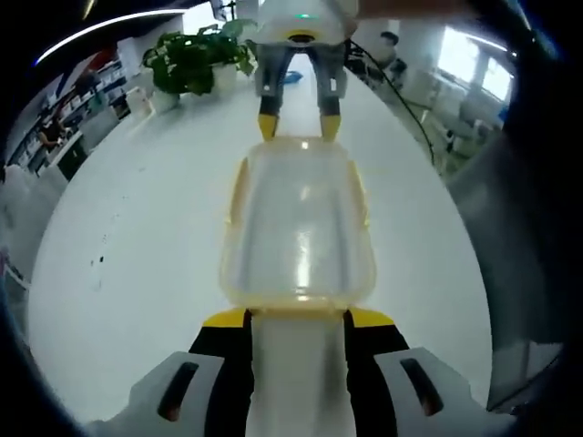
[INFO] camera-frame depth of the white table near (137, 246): 20.7 centimetres
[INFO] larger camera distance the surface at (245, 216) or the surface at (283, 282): the surface at (245, 216)
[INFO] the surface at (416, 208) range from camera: 24.7 centimetres
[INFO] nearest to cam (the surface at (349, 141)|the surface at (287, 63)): the surface at (287, 63)
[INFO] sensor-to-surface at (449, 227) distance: 22.8 centimetres
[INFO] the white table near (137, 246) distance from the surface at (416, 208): 41.5 centimetres
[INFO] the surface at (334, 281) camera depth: 18.9 centimetres
